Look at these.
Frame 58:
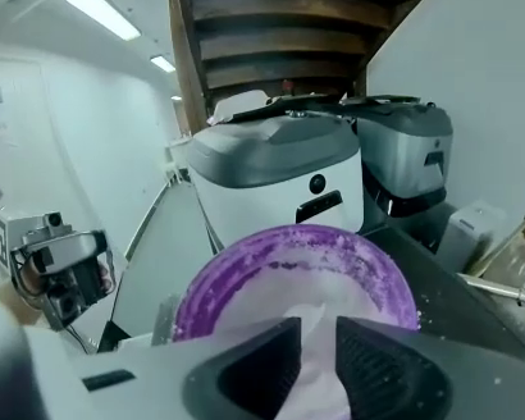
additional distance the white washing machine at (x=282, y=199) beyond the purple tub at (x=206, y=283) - 30 centimeters
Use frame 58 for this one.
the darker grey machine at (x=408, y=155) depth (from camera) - 65 centimeters
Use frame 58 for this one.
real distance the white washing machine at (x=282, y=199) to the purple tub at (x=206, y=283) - 32 centimeters
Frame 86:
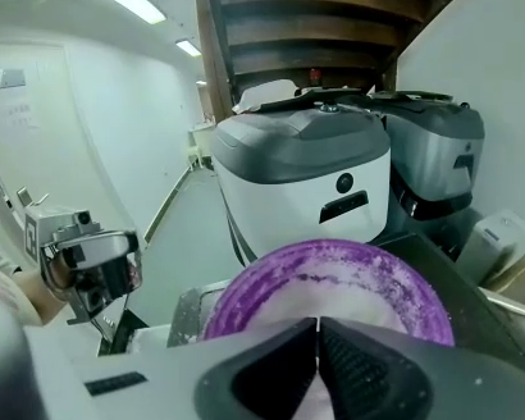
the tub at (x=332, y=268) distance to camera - 18 centimeters
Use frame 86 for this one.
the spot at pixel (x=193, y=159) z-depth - 413 centimeters
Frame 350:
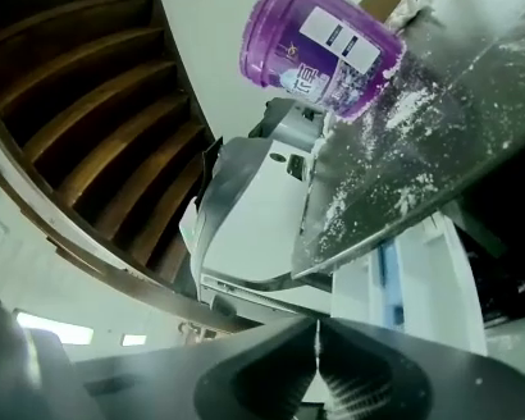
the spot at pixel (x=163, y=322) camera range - 373 centimeters
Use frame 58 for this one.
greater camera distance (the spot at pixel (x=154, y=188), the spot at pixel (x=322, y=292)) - The spot at pixel (x=154, y=188)
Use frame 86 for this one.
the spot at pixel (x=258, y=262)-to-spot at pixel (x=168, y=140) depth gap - 308 centimeters
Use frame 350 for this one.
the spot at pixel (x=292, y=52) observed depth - 18 centimeters
